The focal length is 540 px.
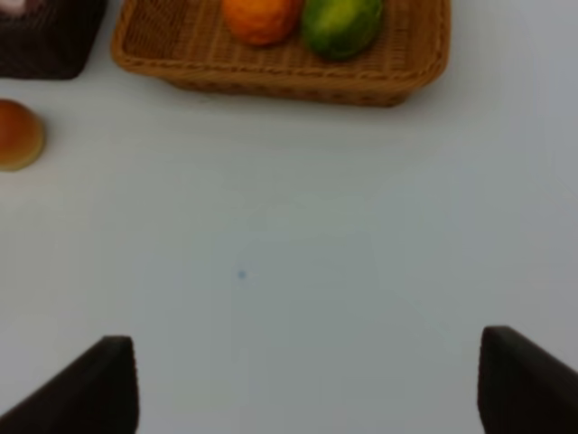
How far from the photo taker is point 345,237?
0.447m

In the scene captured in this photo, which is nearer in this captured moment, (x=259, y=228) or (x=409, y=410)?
(x=409, y=410)

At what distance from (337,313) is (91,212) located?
0.234 metres

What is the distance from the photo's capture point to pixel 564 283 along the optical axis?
16.19 inches

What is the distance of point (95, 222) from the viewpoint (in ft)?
1.571

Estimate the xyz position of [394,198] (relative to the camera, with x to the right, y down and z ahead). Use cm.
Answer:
(9.0, -2.0, 45.9)

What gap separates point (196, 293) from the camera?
43.9cm

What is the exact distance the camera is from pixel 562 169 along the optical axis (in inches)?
17.91

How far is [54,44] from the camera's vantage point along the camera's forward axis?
19.69 inches

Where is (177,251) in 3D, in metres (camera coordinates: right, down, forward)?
(-0.092, 0.025, 0.458)

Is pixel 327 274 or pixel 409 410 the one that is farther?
pixel 327 274

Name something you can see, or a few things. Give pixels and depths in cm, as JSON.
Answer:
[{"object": "tan basket", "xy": [281, 73], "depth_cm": 44.9}]

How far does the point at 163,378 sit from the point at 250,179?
0.181 m

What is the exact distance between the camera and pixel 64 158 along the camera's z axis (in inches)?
20.24

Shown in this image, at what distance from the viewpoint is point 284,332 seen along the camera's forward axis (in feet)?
1.367

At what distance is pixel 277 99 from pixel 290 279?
0.601ft

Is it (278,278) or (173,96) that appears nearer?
(278,278)

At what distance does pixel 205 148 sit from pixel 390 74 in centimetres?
17.8
